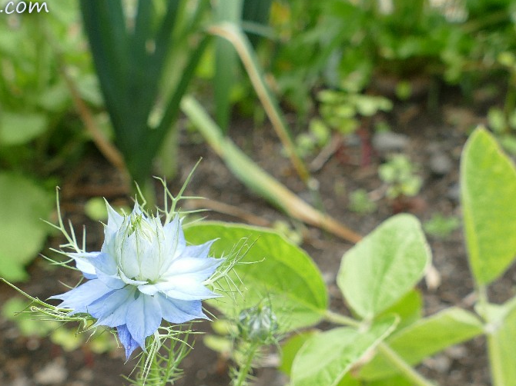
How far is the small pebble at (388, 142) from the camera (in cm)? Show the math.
Edges: (372, 142), (410, 142)
Physical size ≈ 3.1 cm
Apparent size = 410 - 372 = 38 px
Focal length ≈ 630 px
Depth = focal length * physical size / apparent size = 630 * 3.1 / 38 = 51.4 cm
